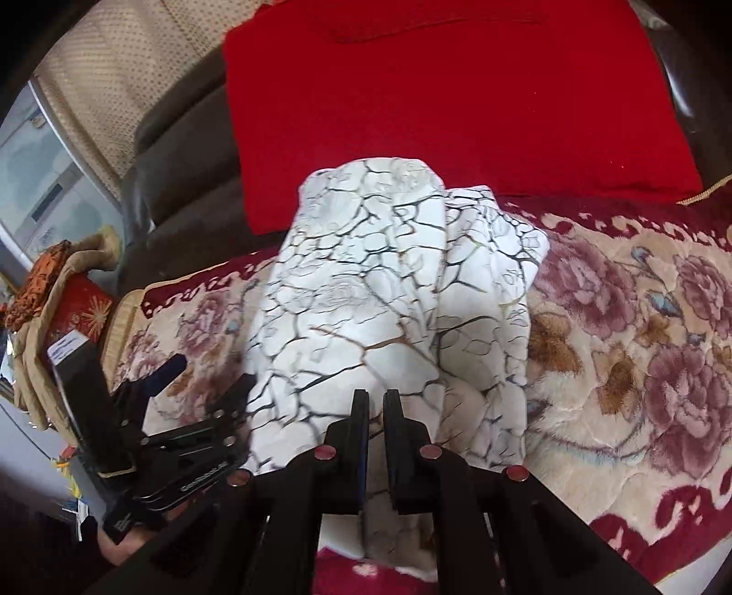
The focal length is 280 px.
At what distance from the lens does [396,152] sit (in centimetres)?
37.8

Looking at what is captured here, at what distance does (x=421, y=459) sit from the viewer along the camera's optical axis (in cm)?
7.4

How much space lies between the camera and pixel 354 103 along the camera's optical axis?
358mm

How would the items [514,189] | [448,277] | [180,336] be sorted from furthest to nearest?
[180,336] → [514,189] → [448,277]

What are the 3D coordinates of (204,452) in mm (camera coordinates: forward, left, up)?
(130, 97, -77)

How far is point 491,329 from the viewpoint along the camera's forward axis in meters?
0.17

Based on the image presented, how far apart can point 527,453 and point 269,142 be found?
1.844 ft

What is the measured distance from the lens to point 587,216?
0.27m

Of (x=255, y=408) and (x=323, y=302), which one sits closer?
(x=255, y=408)

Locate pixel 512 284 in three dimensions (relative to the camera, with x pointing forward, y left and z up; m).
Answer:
(0.196, -0.110, 0.029)

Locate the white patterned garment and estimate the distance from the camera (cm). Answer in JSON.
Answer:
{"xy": [366, 293], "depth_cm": 18.9}

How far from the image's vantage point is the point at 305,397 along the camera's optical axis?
152 millimetres

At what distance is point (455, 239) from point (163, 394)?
465 millimetres

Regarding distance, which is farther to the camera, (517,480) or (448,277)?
(448,277)

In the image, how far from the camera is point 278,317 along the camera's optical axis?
20.7cm

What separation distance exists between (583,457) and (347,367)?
179 mm

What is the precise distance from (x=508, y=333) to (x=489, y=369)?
32 mm

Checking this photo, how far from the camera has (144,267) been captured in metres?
0.67
